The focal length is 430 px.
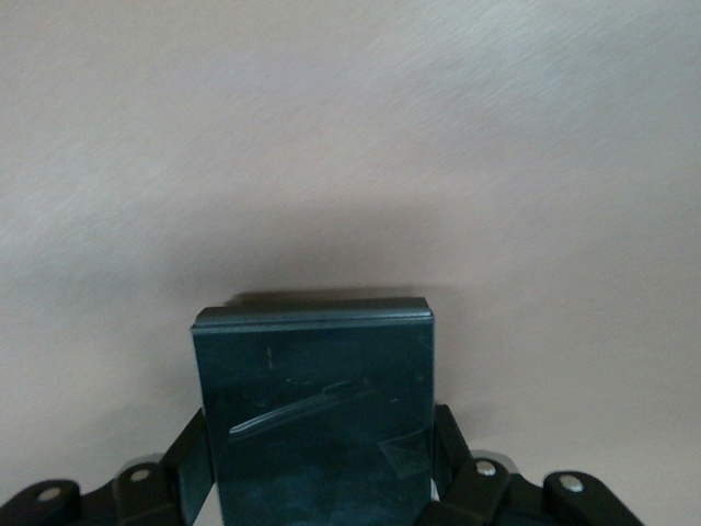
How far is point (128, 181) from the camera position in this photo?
131mm

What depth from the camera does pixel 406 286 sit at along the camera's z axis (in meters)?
0.14

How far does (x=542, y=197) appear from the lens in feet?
0.43

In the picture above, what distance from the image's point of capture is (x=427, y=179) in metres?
0.13

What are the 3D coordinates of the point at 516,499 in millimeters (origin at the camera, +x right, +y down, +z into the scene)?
(40, 57, 102)

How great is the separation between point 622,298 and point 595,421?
0.05 metres

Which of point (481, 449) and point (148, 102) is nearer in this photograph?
point (148, 102)

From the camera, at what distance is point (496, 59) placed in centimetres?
12.2

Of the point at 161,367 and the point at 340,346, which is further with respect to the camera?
the point at 161,367

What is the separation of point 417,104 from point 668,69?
73mm

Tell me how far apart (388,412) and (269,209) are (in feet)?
0.23

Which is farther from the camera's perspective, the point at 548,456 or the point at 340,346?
the point at 548,456

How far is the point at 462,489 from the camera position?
99 millimetres

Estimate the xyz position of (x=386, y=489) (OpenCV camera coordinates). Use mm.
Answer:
(10, 69, 130)

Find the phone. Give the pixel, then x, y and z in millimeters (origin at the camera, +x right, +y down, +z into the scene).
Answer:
[318,411], at (-10, 43, 124)

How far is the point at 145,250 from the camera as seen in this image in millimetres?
136

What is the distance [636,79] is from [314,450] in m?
0.14

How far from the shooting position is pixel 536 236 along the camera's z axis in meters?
0.13
